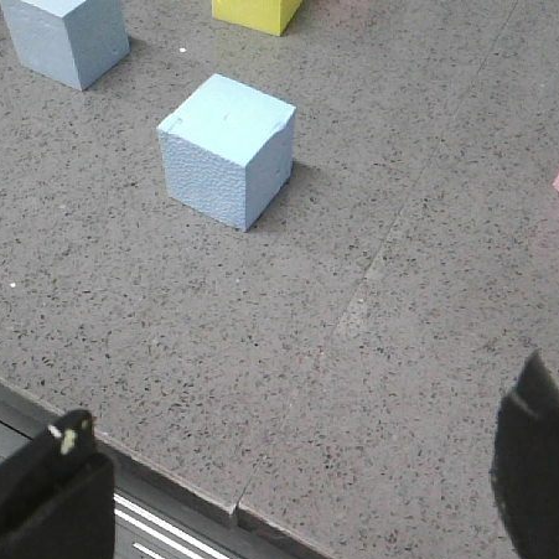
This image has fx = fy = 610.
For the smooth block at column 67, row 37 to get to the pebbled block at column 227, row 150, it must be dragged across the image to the right.
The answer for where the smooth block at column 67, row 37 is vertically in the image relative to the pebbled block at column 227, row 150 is up.
